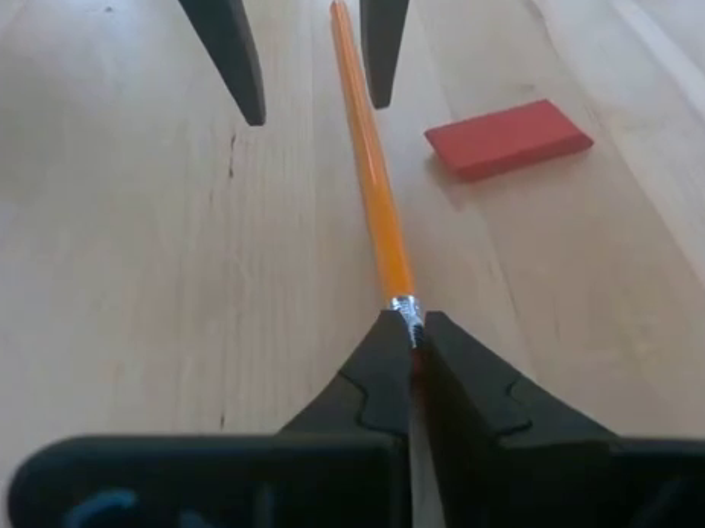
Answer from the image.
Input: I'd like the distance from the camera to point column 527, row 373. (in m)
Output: That's 0.107 meters.
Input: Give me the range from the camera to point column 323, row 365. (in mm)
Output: I'd say 111 millimeters.
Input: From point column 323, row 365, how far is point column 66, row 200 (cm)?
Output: They're about 10.0 centimeters apart.
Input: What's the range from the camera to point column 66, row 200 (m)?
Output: It's about 0.153 meters away.
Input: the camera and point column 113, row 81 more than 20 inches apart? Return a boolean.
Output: false
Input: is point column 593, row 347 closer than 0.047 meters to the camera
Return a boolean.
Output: false
